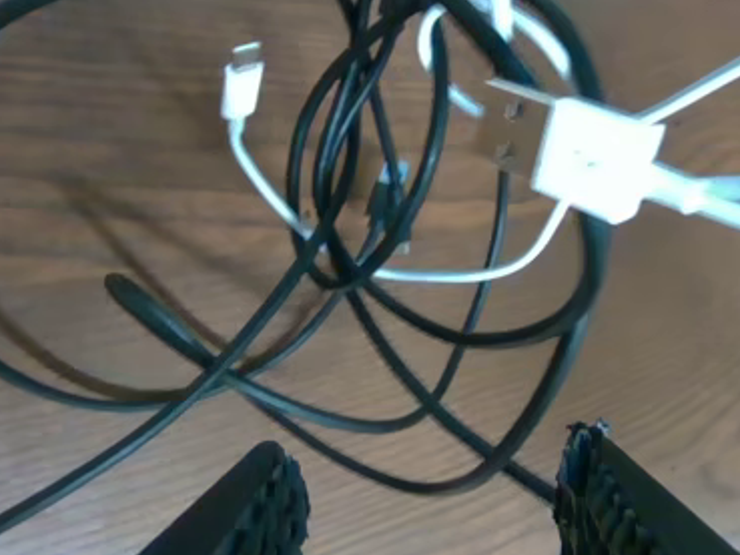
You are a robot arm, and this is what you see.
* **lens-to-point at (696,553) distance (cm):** 6.2
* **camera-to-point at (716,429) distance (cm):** 45.2
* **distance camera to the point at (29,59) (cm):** 26.4
